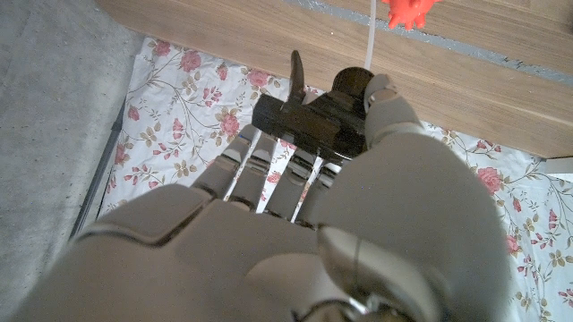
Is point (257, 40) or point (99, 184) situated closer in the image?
point (257, 40)

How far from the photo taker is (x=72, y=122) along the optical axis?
51.9 centimetres

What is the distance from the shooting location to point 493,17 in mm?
271

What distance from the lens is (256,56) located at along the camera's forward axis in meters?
0.520

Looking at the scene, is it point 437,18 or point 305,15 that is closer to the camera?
point 437,18

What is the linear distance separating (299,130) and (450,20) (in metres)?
0.342

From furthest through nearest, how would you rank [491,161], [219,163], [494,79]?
[491,161], [494,79], [219,163]

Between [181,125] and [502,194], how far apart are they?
3.207ft

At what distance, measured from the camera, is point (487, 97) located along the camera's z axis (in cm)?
41.9

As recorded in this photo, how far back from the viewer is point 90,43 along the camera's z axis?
513mm

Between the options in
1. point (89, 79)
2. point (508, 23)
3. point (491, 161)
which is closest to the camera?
point (508, 23)

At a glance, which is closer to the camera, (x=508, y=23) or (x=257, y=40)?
(x=508, y=23)

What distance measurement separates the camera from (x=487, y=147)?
59.9 centimetres

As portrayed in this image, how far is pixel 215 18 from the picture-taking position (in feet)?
1.398

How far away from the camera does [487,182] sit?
23.44 inches

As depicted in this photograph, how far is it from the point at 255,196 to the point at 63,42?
66.9 cm

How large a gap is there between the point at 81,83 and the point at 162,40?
0.753 ft

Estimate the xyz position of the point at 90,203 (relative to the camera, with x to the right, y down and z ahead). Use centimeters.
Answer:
(-57.9, 9.6, 57.8)

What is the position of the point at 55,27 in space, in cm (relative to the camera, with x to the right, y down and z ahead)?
(-51.5, -28.6, 43.8)

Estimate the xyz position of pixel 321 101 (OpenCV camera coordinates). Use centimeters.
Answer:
(1.9, -3.6, 11.8)

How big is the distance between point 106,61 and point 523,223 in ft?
4.245

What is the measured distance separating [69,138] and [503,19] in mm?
914

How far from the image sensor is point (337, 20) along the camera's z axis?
344 millimetres
